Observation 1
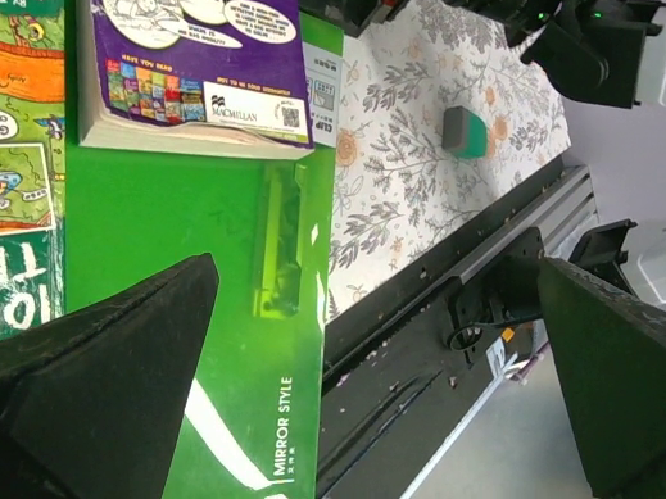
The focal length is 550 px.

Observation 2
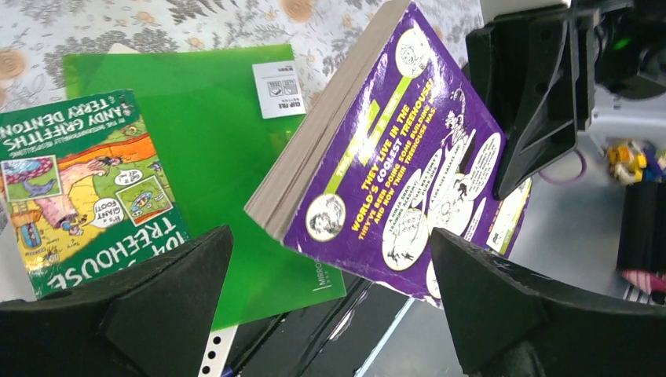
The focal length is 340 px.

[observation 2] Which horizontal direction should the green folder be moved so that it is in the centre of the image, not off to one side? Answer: right
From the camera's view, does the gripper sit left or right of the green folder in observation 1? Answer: right
